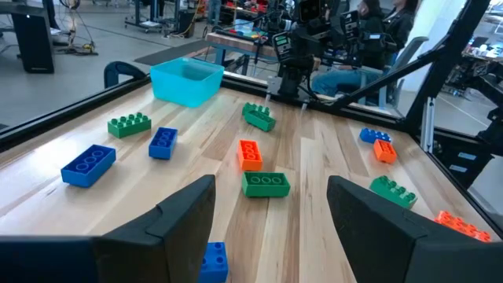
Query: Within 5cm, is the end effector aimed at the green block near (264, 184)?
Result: no
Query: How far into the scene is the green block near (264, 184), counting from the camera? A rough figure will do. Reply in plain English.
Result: The depth is 36cm.
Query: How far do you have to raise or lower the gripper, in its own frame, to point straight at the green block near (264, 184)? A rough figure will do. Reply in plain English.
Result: In gripper coordinates, the vertical correction needed to align with the green block near (264, 184) is 12cm down.
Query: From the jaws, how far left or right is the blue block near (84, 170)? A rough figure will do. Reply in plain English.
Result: Should be 22cm left.
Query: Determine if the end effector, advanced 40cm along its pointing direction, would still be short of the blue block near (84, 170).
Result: no
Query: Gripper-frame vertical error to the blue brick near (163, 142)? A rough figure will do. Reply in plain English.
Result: The up/down offset of the blue brick near (163, 142) from the tool axis, in the tool frame, is 8cm down.
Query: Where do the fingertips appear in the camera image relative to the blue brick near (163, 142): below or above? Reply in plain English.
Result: In the camera image, the fingertips are below the blue brick near (163, 142).
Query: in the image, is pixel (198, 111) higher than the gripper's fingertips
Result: Yes.
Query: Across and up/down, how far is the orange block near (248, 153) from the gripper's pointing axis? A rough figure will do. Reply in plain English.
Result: It's 2cm left and 10cm down in the gripper's frame.
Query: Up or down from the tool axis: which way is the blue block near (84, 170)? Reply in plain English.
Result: In the end effector's frame, the vertical direction toward the blue block near (84, 170) is down.
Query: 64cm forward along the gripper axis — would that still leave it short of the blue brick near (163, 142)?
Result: no
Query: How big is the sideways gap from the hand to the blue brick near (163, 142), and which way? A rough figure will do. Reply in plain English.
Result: Approximately 15cm left.
